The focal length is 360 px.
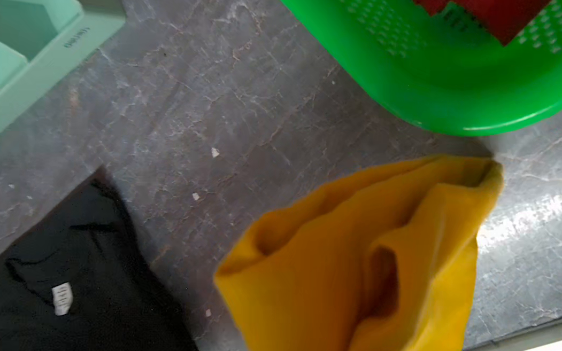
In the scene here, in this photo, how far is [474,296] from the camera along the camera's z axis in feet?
0.857

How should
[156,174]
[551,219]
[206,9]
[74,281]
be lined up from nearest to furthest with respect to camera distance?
1. [551,219]
2. [206,9]
3. [156,174]
4. [74,281]

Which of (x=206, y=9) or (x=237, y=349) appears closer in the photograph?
(x=206, y=9)

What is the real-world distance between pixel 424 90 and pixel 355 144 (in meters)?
0.120

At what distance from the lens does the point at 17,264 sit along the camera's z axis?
18.93 inches

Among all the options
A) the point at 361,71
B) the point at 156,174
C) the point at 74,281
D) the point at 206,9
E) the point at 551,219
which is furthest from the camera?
the point at 74,281

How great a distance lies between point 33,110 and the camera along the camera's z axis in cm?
43.3

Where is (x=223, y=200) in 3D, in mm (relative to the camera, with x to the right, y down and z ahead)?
(-49, 21, 347)

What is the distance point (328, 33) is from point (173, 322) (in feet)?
1.065

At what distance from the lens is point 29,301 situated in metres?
0.485

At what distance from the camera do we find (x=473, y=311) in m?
0.265

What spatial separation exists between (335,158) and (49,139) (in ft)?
1.070

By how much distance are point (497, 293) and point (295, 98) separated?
0.690 feet

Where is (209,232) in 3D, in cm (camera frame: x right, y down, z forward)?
(-6.5, 5.0, 36.3)

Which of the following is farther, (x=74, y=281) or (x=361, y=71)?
(x=74, y=281)

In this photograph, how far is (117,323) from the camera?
0.415 meters

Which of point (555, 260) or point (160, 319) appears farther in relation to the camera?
point (160, 319)

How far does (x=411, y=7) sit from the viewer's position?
0.724ft

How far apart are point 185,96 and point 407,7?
20.6 cm

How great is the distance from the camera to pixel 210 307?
15.21 inches

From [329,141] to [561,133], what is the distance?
163 millimetres

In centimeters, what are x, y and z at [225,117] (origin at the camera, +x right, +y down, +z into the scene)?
(-4.5, -4.8, 32.5)

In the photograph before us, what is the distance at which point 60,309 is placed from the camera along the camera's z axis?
465 mm
